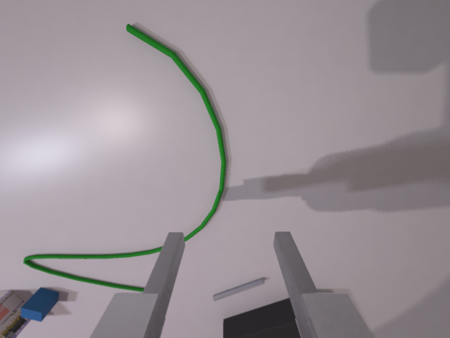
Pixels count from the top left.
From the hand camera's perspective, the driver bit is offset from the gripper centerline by 14 centimeters down.
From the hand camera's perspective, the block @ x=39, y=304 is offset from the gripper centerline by 16 centimeters down.
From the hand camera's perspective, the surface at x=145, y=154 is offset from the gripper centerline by 5 centimeters up.
